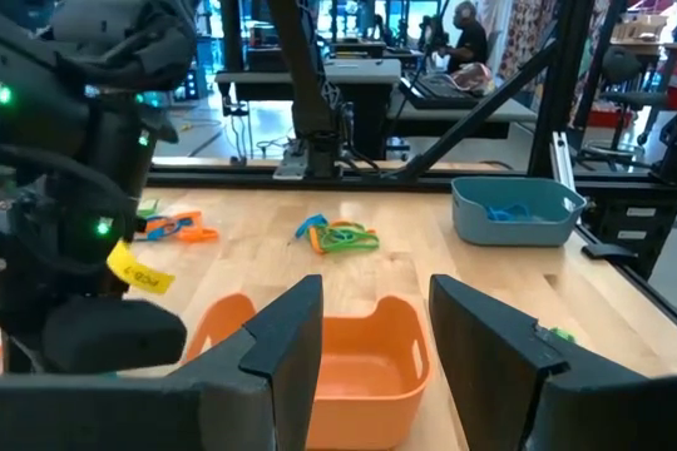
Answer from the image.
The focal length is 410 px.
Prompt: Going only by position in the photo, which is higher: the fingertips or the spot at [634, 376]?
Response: the fingertips

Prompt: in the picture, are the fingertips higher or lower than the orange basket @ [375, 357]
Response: higher

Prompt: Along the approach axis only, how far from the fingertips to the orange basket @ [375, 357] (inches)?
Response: 6.9 inches

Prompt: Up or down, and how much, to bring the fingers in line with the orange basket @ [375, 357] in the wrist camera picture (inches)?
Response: 6.0 inches down

